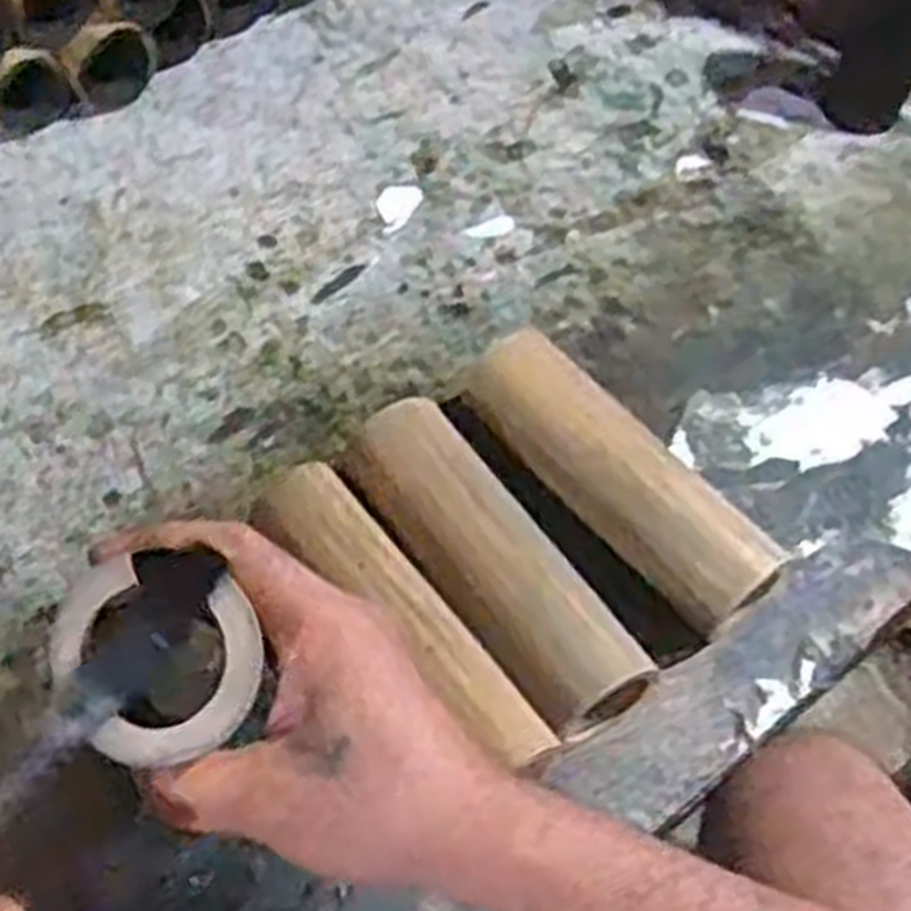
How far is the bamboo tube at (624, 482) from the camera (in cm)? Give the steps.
Edge pixels: (490, 347), (750, 598)
Physical size: about 18.0 cm
Size in pixels = sqrt((750 - 490)^2 + (598 - 347)^2) = 361 px
Focal length: about 1260 px
Distance = focal length * physical size / size in pixels = 1260 * 18.0 / 361 = 62.8 cm
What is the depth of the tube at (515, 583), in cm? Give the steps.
Edge pixels: (372, 416), (604, 695)
Physical size: about 17.0 cm
Size in pixels = sqrt((604 - 372)^2 + (695 - 416)^2) = 363 px
Distance = focal length * physical size / size in pixels = 1260 * 17.0 / 363 = 59.0 cm
